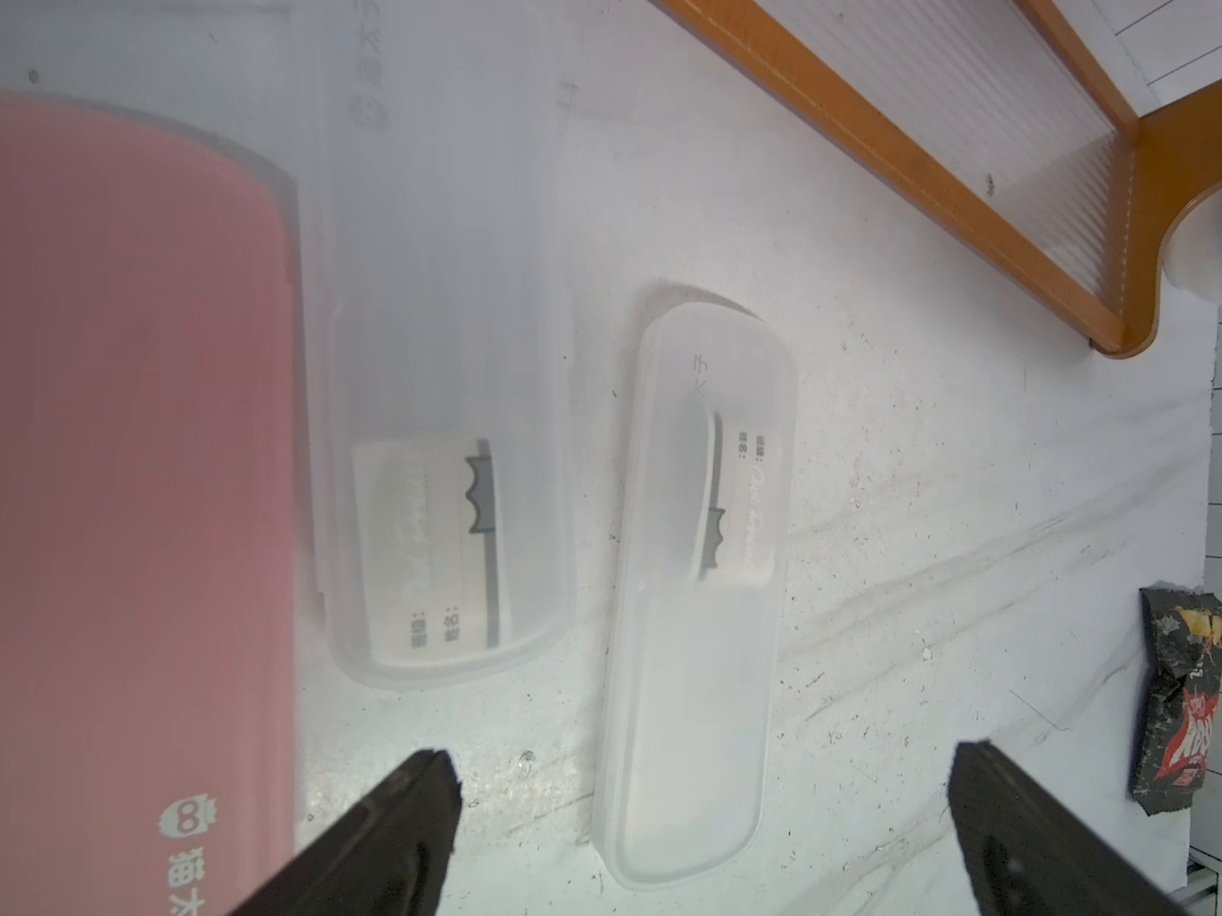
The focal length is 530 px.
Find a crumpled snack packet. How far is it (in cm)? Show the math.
Position in the image: (1182, 695)
Endpoints: (1171, 811), (1184, 589)
Span in pixels = sqrt((1184 - 1171)^2 + (811 - 589)^2) = 222 px
Physical span ≈ 19.7 cm
Depth = focal length * physical span / span in pixels = 530 * 19.7 / 222 = 47.0 cm
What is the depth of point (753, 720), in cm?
23.7
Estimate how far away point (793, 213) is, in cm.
26.0
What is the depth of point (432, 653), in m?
0.18
